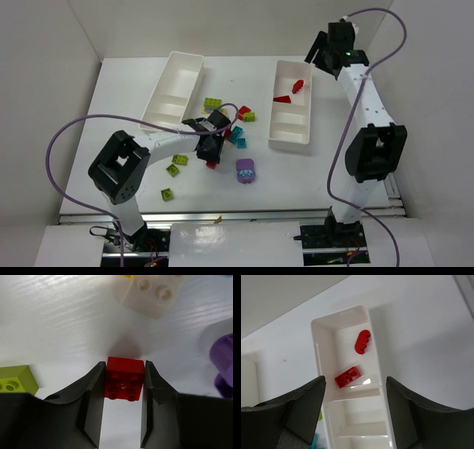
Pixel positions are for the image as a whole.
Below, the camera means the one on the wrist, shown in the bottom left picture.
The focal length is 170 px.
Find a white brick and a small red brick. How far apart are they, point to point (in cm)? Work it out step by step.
White brick: at (155, 286), depth ≈ 11.1 cm
Small red brick: at (124, 379), depth ≈ 13.3 cm
Difference in the image plane ≈ 6.8 cm
Depth difference = 13.3 - 11.1 = 2.2 cm
Total distance = √(difference in the image plane² + depth difference²) = √(6.8² + 2.2²) = 7.1 cm
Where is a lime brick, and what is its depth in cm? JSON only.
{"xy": [9, 379], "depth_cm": 15.1}
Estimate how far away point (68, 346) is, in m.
0.156
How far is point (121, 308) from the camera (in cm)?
13.8
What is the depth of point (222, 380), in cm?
17.1
